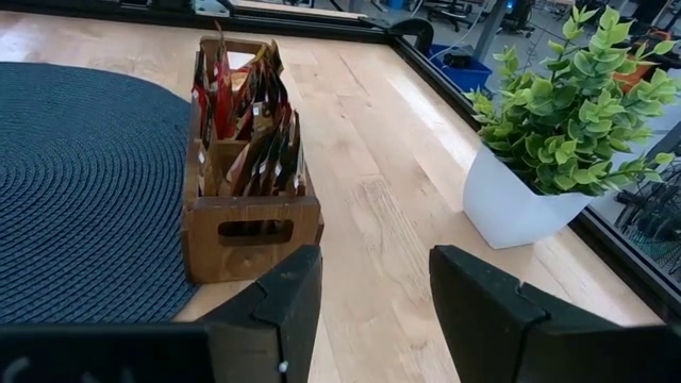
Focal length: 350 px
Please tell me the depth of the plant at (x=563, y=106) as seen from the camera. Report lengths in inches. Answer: Close to 7.9 inches.
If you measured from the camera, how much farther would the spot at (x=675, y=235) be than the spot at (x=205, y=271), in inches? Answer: 40.9 inches more distance.
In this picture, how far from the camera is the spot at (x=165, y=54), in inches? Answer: Its depth is about 17.0 inches.
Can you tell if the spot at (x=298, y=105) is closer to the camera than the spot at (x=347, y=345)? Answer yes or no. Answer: No.
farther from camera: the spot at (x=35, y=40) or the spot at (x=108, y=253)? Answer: Probably the spot at (x=35, y=40).
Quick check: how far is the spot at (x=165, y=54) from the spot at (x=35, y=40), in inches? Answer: 5.4 inches
